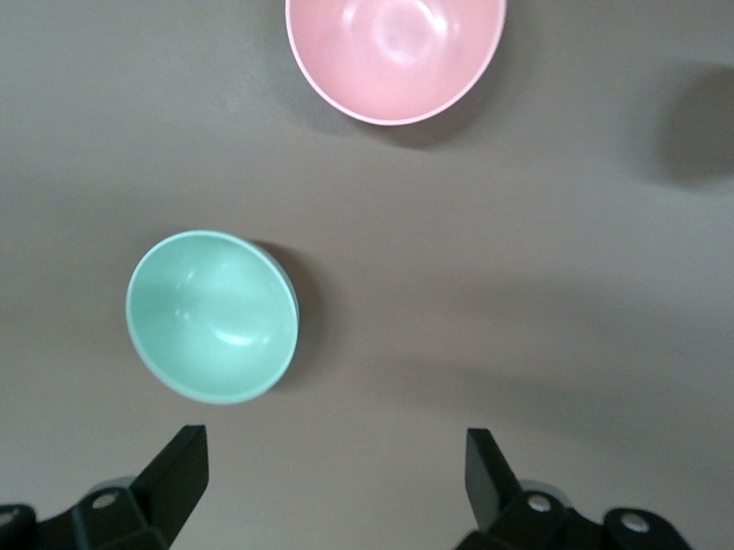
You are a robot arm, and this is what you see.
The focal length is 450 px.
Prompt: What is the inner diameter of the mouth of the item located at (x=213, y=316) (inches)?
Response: 5in.

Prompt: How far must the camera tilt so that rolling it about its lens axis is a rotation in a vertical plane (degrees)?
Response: 75 degrees.

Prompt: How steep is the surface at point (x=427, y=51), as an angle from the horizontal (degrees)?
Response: 11 degrees.

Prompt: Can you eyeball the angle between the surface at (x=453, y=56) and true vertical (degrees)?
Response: 49 degrees.

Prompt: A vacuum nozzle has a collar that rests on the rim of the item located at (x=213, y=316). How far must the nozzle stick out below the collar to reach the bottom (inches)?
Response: 2in.

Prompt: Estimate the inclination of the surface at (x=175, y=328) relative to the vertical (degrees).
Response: 33 degrees.

